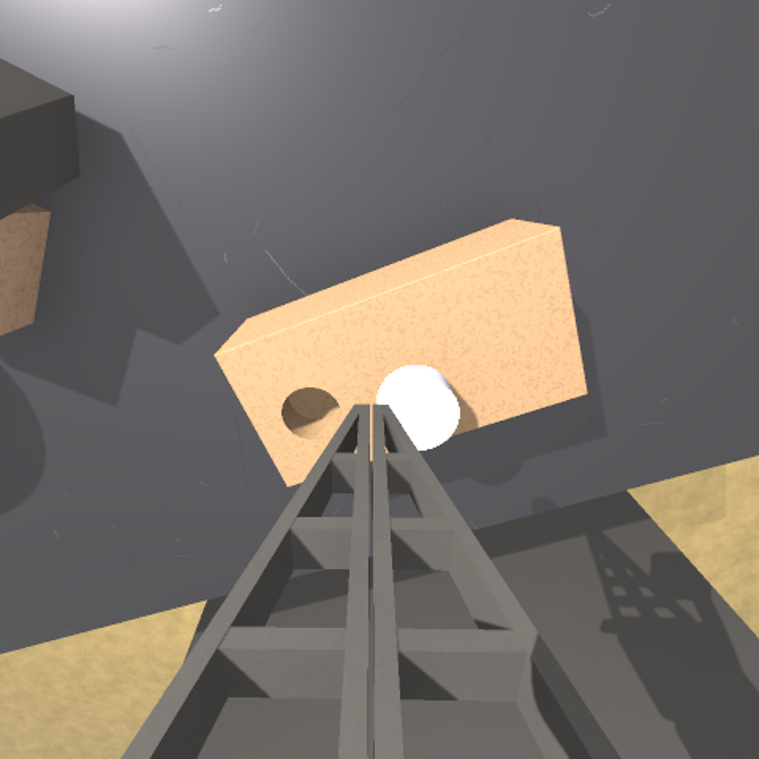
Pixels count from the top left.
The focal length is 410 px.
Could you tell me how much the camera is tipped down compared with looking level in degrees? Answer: 66°
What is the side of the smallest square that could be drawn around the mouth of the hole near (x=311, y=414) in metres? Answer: 0.032 m
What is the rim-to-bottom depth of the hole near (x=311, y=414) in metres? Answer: 0.023 m
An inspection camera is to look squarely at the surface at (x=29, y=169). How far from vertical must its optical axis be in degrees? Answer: 90°
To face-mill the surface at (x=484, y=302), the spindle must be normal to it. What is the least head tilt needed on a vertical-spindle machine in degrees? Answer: 0°
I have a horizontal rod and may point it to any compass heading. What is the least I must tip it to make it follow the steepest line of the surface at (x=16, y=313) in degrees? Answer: 90°
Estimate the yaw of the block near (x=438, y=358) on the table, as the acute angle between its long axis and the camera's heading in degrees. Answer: 75°
